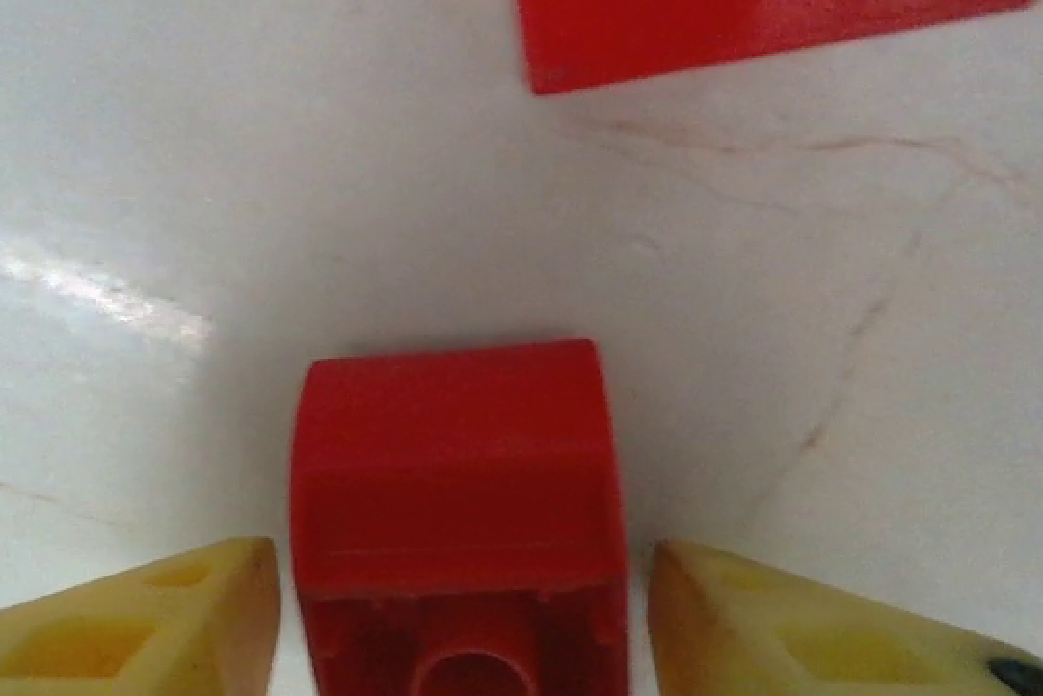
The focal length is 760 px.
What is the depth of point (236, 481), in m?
0.096
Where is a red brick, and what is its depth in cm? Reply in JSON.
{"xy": [459, 502], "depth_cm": 7.2}
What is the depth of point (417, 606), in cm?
7.7
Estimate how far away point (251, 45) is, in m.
0.079
